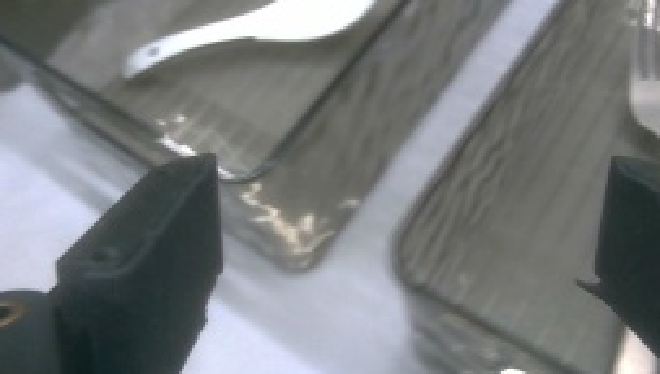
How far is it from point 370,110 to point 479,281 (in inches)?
2.94

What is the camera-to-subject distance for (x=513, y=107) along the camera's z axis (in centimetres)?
17.6

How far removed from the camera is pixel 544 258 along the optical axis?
0.682ft

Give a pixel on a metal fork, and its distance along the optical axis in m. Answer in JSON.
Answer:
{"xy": [658, 92], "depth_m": 0.233}

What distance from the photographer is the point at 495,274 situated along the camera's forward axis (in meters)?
0.208

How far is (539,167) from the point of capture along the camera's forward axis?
0.225m

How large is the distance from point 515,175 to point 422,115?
0.048 meters

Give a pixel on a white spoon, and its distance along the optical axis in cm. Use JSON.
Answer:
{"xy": [263, 16], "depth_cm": 27.2}

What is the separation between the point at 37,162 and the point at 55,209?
3.1 cm

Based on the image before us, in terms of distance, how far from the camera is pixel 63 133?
0.278 metres

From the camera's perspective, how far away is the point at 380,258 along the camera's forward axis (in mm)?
221

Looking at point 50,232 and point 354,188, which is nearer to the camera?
point 354,188

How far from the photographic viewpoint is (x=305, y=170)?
0.577 ft

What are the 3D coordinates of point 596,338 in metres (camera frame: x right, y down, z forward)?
(0.091, 0.052, 0.192)

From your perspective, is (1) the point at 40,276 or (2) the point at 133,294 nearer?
(2) the point at 133,294

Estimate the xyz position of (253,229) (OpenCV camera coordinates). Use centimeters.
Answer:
(-2.6, 1.4, 19.8)

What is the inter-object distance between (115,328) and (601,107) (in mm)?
224

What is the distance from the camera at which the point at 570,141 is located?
0.229m

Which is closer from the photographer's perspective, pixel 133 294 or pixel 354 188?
pixel 133 294
